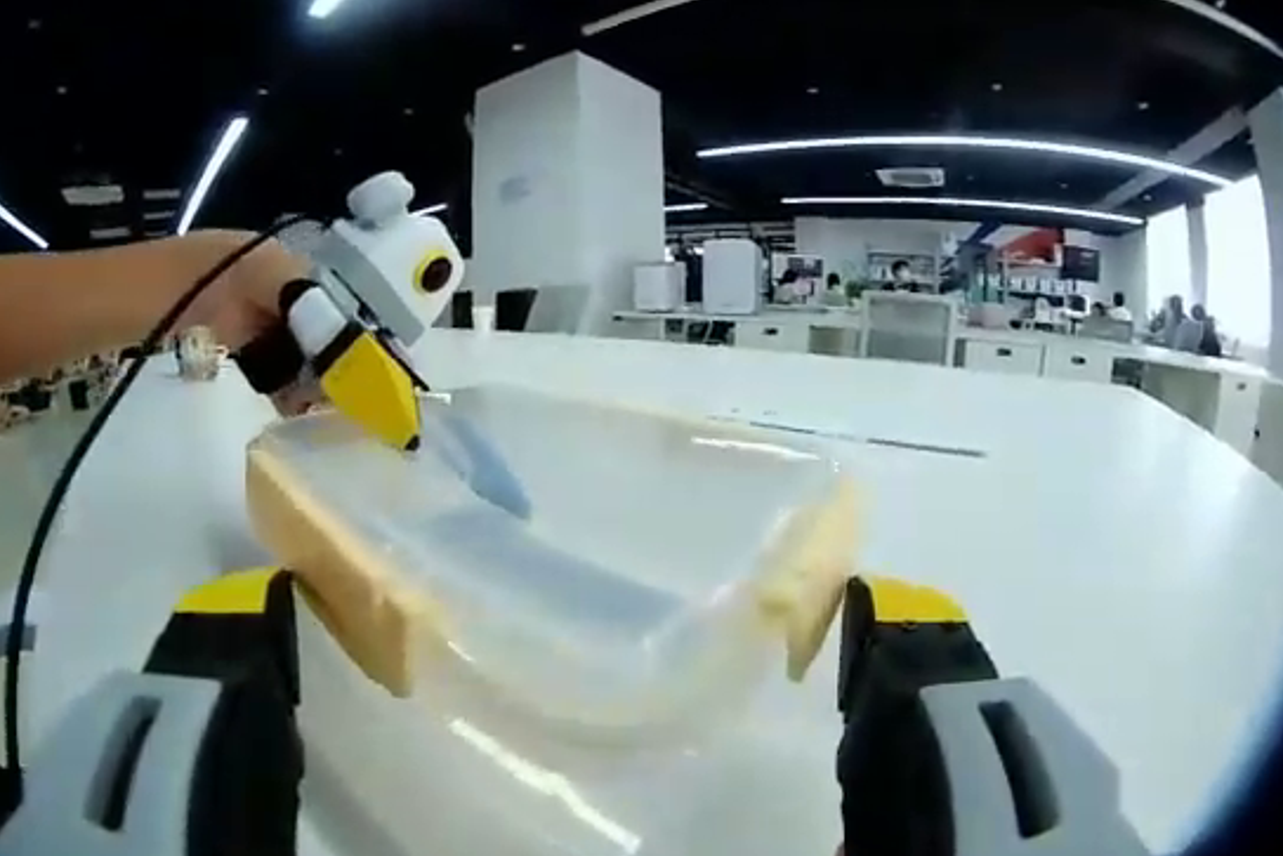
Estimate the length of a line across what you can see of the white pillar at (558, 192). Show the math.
Actual size ~ 141.9 cm
Edges: (472, 192), (661, 192)
Size in pixels = 661 - 472 = 189 px
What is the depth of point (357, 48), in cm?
268.8
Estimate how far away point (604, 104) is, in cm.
311.3
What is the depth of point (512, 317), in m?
3.078
